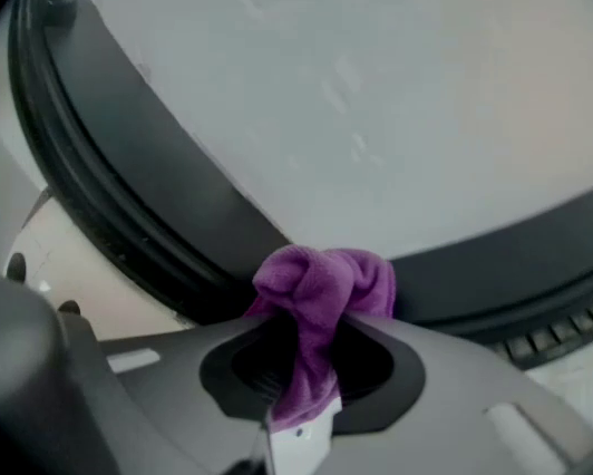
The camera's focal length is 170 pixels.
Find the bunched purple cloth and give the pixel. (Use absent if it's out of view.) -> (322, 296)
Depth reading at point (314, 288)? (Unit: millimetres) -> 86mm
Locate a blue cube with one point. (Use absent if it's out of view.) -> absent
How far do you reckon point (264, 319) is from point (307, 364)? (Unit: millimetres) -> 37mm
